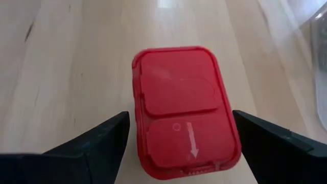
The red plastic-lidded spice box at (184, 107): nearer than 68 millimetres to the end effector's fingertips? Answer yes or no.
yes
